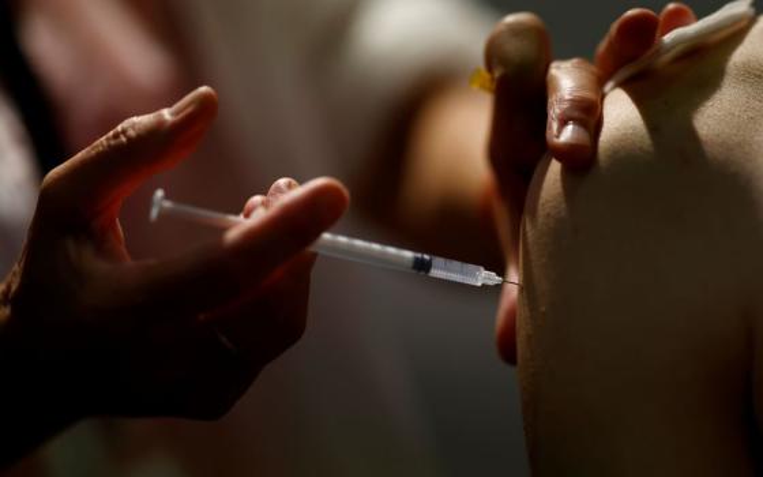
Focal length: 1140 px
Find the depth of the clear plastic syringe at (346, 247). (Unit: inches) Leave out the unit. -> 13.5
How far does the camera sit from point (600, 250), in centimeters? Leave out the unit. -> 33.7
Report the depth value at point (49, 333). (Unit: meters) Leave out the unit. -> 0.328
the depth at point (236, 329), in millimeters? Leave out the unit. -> 341
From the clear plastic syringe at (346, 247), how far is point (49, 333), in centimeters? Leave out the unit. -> 8.9
